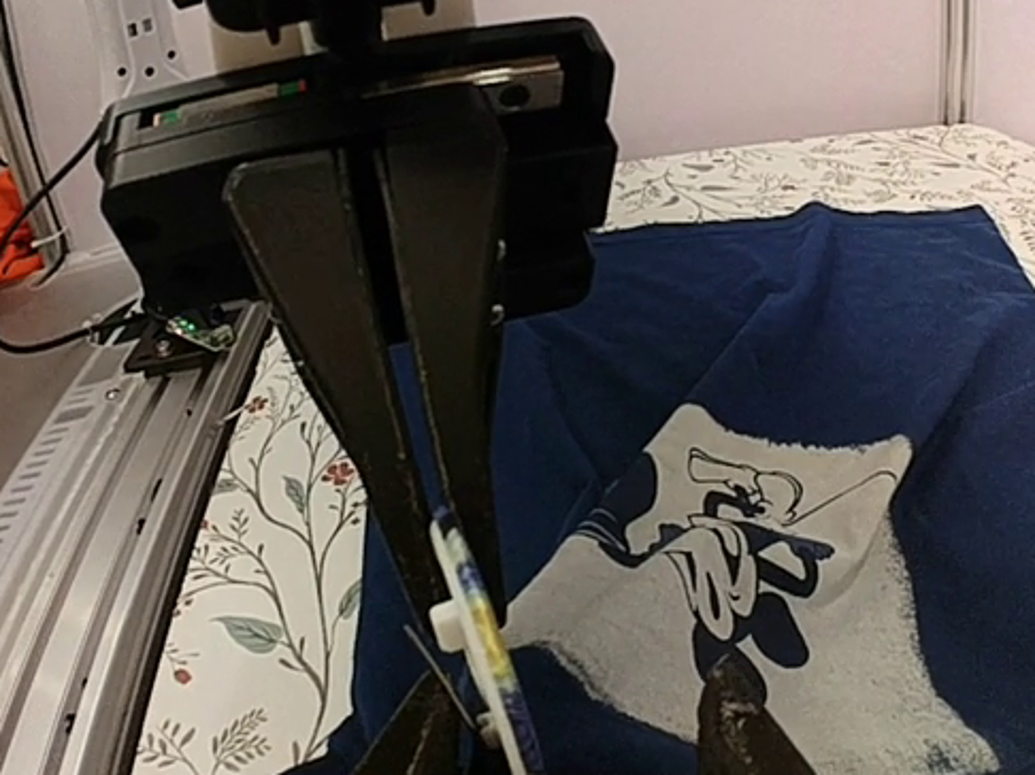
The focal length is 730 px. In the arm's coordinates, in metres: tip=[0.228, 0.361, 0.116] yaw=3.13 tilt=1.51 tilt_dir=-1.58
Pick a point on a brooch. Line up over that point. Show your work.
Brooch: at (484, 667)
Spot straight below the gripper: below the picture
Error right in the picture: about -0.009 m
Error up in the picture: about -0.007 m (measured parallel to the ground, though from here the point appears above the landing spot)
Picture right, in the arm's axes = (cos(yaw), sin(yaw)) = (cos(3.13), sin(3.13)) = (-1.000, 0.012)
Picture up, in the arm's axes = (-sin(yaw), cos(yaw)) = (-0.012, -1.000)
Move = error right * picture right + error up * picture up = -0.009 * (-1.000, 0.012) + (-0.007) * (-0.012, -1.000) = (0.009, 0.007) m
Goal = tip + move = (0.228, 0.361) + (0.009, 0.007) = (0.237, 0.368) m
Distance to move = sqrt(0.009^2 + 0.007^2) = 0.011 m
Lined up to begin with (within 0.02 m)? 0.011 < 0.02, so yes
